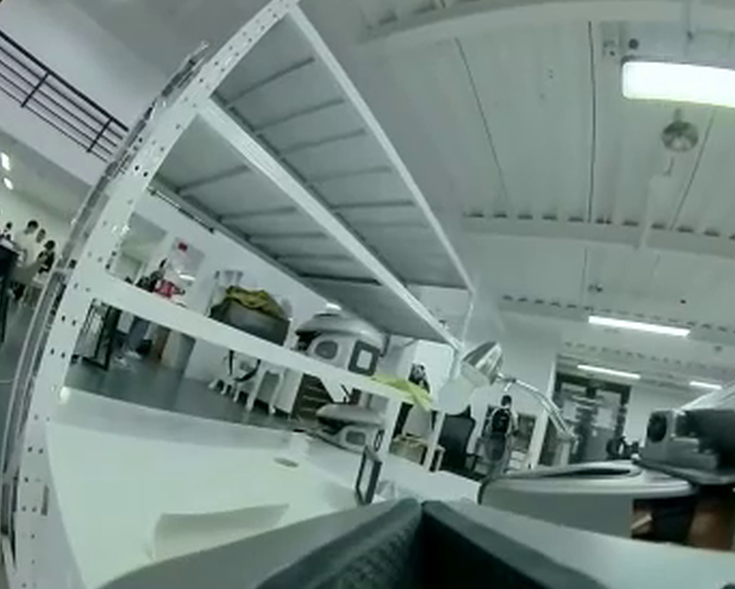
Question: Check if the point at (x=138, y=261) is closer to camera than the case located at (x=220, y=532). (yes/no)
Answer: No

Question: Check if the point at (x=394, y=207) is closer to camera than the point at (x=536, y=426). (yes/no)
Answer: Yes

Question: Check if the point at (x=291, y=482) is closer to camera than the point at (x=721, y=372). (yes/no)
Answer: Yes

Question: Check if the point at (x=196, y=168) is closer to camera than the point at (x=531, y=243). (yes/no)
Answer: Yes

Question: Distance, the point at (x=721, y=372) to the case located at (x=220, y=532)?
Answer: ~22.3 ft

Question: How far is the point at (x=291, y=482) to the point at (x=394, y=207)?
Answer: ~4.2 ft

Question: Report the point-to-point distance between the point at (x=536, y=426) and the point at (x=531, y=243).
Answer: ~10.5 ft

